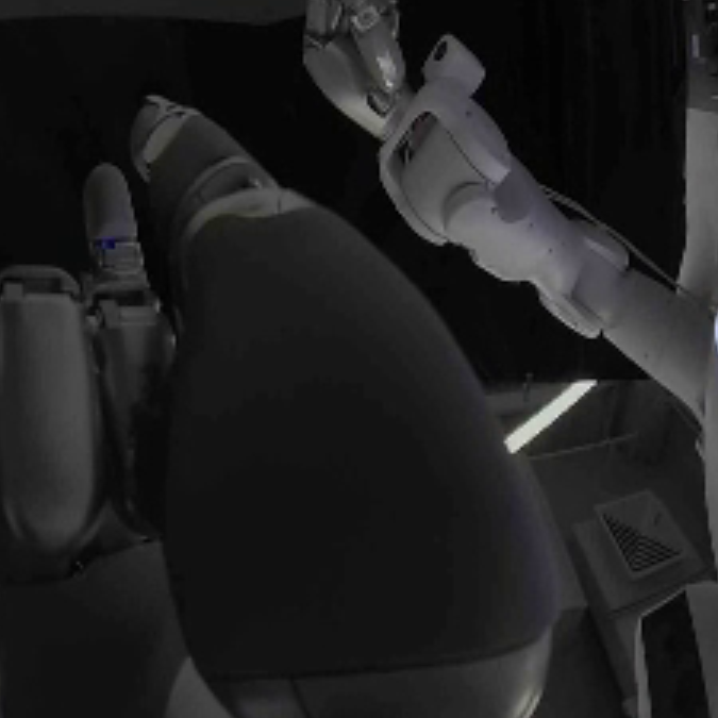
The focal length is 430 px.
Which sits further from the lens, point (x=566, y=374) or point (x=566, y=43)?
Point (x=566, y=374).
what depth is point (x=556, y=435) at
~2.95 meters.
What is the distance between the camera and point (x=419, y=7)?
~1.06 meters.
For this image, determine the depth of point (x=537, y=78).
~1.19 meters.
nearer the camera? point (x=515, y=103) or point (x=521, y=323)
Point (x=515, y=103).
